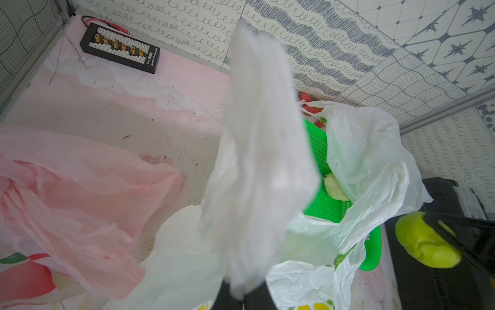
Let's figure out how wide the black connector board is. [meters]
0.069m, roughly.
Which has the larger distance to the camera, the black connector board or the green basket?
The green basket, it's more distant.
